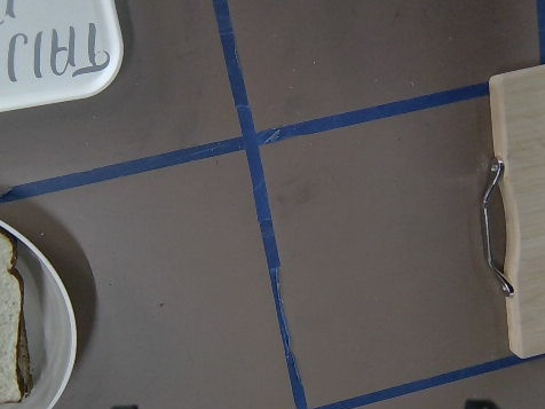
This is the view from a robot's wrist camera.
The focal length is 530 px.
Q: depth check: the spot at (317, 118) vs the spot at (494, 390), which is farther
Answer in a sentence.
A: As for the spot at (317, 118) and the spot at (494, 390), the farther away is the spot at (494, 390).
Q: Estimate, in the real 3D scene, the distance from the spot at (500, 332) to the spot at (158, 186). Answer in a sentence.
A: Between the spot at (500, 332) and the spot at (158, 186), the distance is 31.7 centimeters.
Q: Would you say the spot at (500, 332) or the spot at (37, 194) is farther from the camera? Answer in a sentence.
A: Out of the spot at (500, 332) and the spot at (37, 194), the one further from the camera is the spot at (500, 332).
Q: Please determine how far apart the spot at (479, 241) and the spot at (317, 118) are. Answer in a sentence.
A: The straight-line distance between the spot at (479, 241) and the spot at (317, 118) is 17.0 centimeters.
